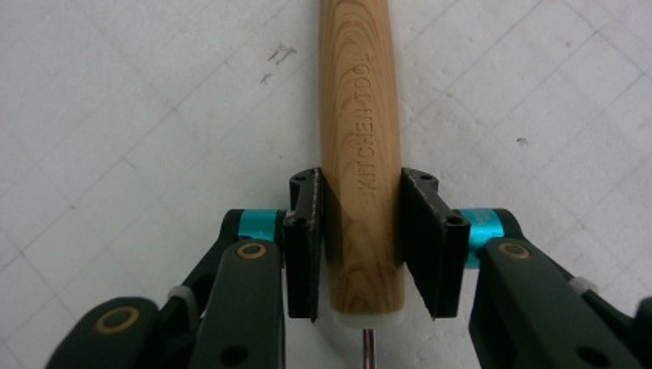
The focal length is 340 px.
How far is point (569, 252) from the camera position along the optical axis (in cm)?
10.1

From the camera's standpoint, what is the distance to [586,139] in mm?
102

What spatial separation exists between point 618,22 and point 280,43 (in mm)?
106

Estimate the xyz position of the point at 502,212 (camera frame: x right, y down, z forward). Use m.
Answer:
(0.041, 0.007, 0.077)

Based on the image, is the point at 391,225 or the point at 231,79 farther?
the point at 231,79

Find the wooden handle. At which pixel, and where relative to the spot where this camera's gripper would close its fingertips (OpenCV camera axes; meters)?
[359, 154], offset (0.000, -0.014, -0.024)

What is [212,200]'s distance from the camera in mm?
111

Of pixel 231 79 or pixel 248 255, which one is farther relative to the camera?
pixel 231 79

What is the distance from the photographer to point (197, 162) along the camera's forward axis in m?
0.11

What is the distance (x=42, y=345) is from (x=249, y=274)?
0.346 feet

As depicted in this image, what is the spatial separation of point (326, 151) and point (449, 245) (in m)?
0.04

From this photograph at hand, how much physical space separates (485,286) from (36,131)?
0.15m

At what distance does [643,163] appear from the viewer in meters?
0.10

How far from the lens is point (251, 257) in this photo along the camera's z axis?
0.06 metres

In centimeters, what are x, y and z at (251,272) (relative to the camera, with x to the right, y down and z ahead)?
(-1.3, 1.6, 6.0)

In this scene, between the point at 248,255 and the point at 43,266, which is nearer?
the point at 248,255

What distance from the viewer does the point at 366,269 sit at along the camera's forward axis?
0.08 m

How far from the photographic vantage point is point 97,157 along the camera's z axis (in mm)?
114
